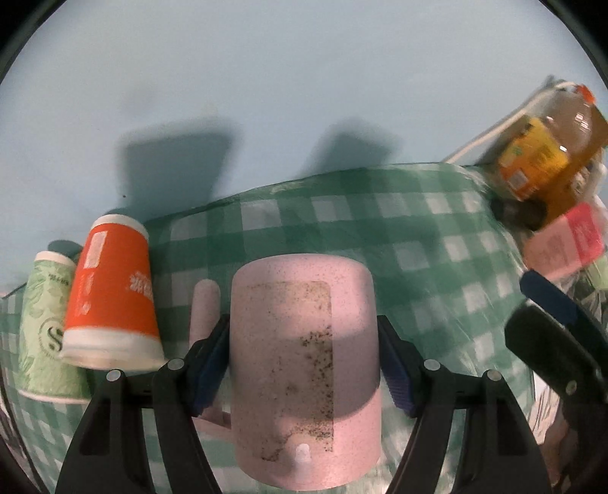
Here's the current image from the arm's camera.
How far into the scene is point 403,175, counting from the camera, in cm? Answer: 24.1 cm
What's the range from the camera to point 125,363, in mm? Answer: 91 mm
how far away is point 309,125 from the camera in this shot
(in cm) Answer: 16.1 cm
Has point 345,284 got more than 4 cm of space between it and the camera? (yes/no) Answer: yes
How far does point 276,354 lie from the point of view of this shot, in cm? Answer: 7.4 cm
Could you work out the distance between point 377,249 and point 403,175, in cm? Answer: 10.6 cm
